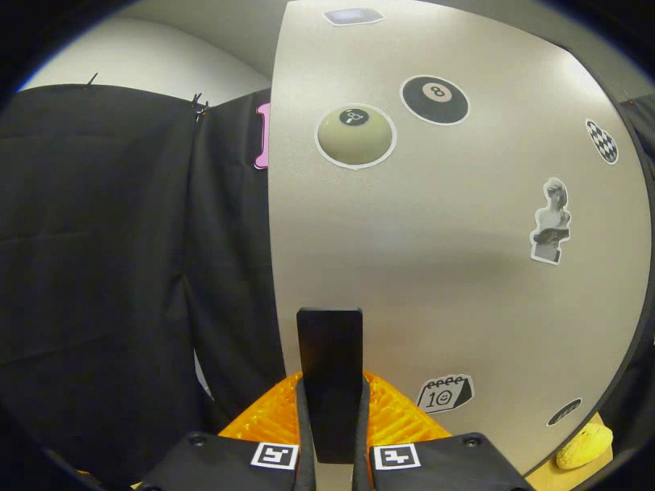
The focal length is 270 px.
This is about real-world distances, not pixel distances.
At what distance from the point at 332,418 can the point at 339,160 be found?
157 millimetres

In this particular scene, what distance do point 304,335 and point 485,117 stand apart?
6.71 inches

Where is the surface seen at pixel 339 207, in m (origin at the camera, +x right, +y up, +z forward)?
(0.006, 0.023, 0.135)

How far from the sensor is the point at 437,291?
0.126m

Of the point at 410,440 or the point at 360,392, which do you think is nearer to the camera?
the point at 410,440

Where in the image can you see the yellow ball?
(585,446)

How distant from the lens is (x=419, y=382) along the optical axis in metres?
0.129

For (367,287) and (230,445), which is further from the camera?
(367,287)

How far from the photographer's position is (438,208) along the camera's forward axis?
125 mm

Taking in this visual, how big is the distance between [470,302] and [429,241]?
0.045 m

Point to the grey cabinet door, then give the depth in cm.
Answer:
[463, 253], 12.3 cm

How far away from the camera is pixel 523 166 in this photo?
0.110 meters

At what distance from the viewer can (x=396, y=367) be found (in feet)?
0.432

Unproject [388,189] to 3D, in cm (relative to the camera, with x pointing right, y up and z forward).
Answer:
(3.2, 3.4, 13.0)

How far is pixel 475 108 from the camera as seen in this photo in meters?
0.116

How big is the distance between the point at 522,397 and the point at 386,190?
18.5 cm

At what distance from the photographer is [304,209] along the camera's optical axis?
0.138m

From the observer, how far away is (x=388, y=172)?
0.130m

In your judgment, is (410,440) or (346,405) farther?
(346,405)
